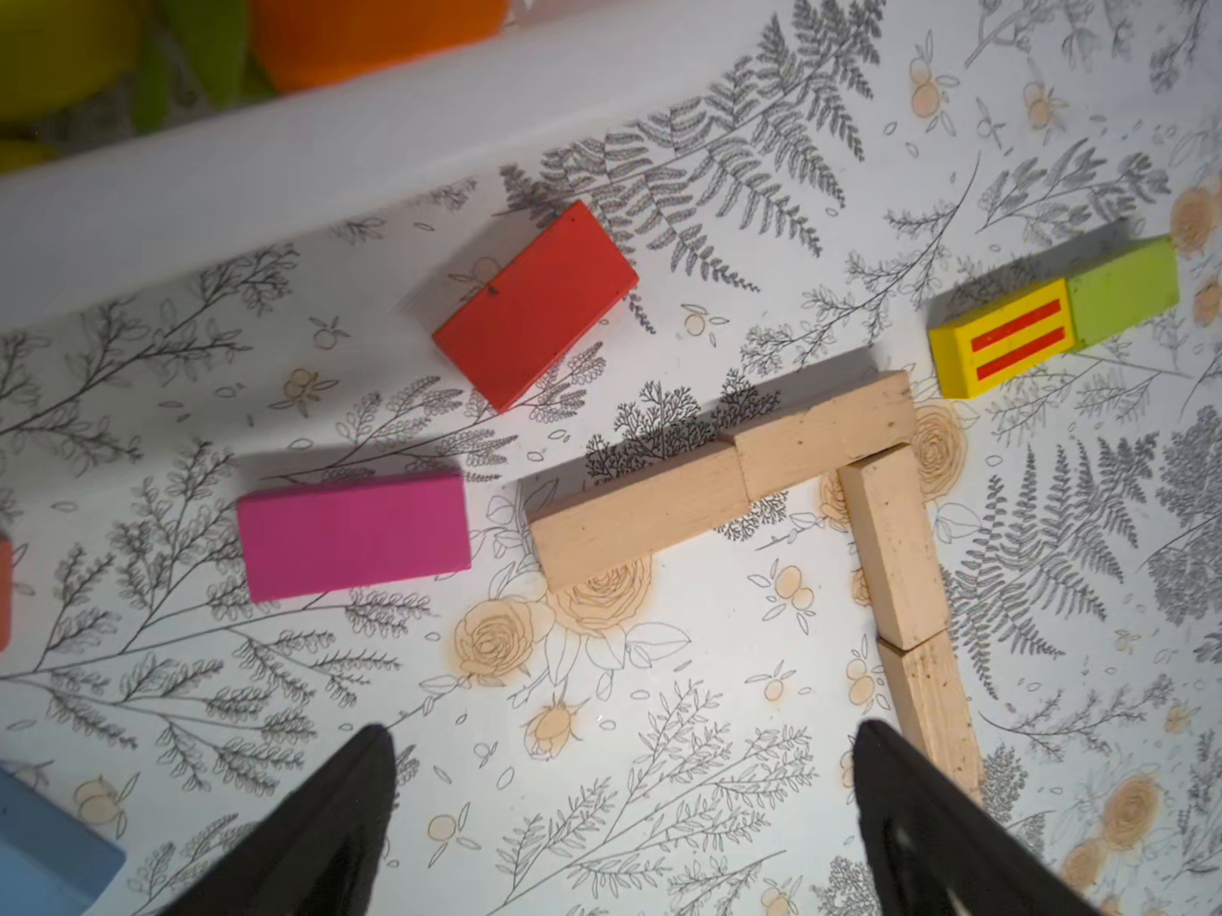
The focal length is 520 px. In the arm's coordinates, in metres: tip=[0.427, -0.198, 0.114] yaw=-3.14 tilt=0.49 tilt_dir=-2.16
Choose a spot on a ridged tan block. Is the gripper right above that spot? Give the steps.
Ridged tan block: pixel (657, 507)
Spot straight below the gripper: (543, 589)
Offset right in the image ≈ 0.036 m
Offset up in the image ≈ 0.028 m
Image right, in the arm's axes = (cos(yaw), sin(yaw)) = (cos(-3.14), sin(-3.14)) = (-1.000, -0.002)
Image up, in the arm's axes = (-sin(yaw), cos(yaw)) = (0.002, -1.000)
Move = offset right · image right + offset up · image up = 0.036 · (-1.000, -0.002) + 0.028 · (0.002, -1.000) = (-0.036, -0.028) m
New position = tip + move = (0.427, -0.198) + (-0.036, -0.028) = (0.391, -0.226) m
Distance to move = √((-0.036)² + (-0.028)²) = 0.046 m
Lined up (within 0.02 m)? 0.046 ≥ 0.02, so no
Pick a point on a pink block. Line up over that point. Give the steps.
Pink block: pixel (340, 536)
Spot straight below the gripper: (543, 589)
Offset right in the image ≈ -0.060 m
Offset up in the image ≈ 0.025 m
Image right, in the arm's axes = (cos(yaw), sin(yaw)) = (cos(-3.14), sin(-3.14)) = (-1.000, -0.002)
Image up, in the arm's axes = (-sin(yaw), cos(yaw)) = (0.002, -1.000)
Move = offset right · image right + offset up · image up = -0.060 · (-1.000, -0.002) + 0.025 · (0.002, -1.000) = (0.060, -0.025) m
New position = tip + move = (0.427, -0.198) + (0.060, -0.025) = (0.487, -0.223) m
Distance to move = √(0.060² + (-0.025)²) = 0.065 m
Already lined up (within 0.02 m)? 0.065 ≥ 0.02, so no
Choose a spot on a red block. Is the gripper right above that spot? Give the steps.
Red block: pixel (571, 276)
Spot straight below the gripper: (543, 589)
Offset right in the image ≈ 0.007 m
Offset up in the image ≈ 0.097 m
Image right, in the arm's axes = (cos(yaw), sin(yaw)) = (cos(-3.14), sin(-3.14)) = (-1.000, -0.002)
Image up, in the arm's axes = (-sin(yaw), cos(yaw)) = (0.002, -1.000)
Move = offset right · image right + offset up · image up = 0.007 · (-1.000, -0.002) + 0.097 · (0.002, -1.000) = (-0.007, -0.097) m
New position = tip + move = (0.427, -0.198) + (-0.007, -0.097) = (0.420, -0.295) m
Distance to move = √((-0.007)² + (-0.097)²) = 0.097 m
Lined up (within 0.02 m)? 0.097 ≥ 0.02, so no
